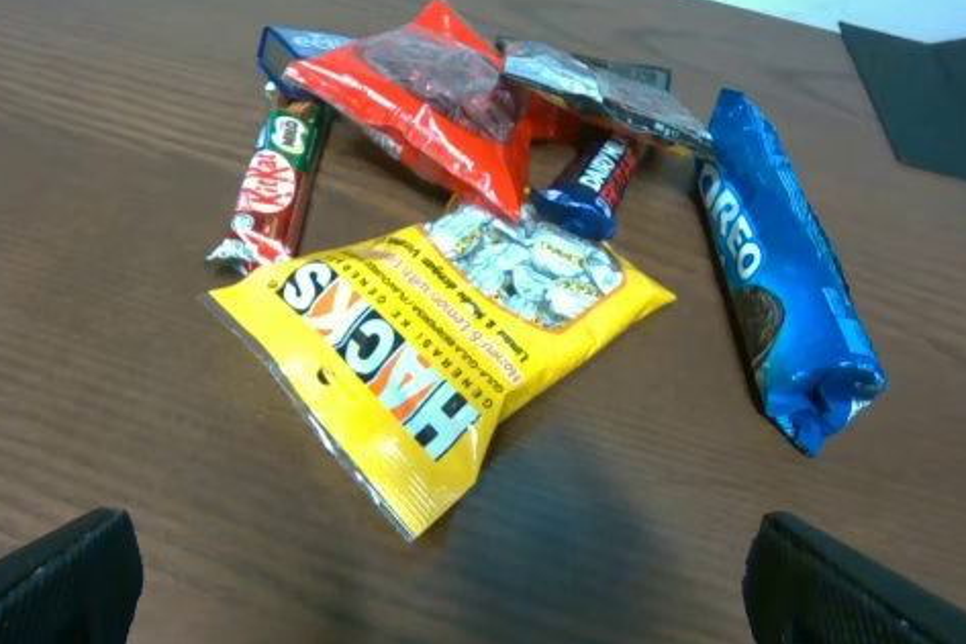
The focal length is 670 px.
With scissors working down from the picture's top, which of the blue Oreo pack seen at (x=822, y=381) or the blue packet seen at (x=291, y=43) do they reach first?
the blue packet
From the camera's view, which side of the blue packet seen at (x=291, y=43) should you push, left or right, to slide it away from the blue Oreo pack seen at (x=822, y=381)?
right
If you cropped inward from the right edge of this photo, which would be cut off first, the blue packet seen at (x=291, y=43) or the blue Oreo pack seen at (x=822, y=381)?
the blue Oreo pack
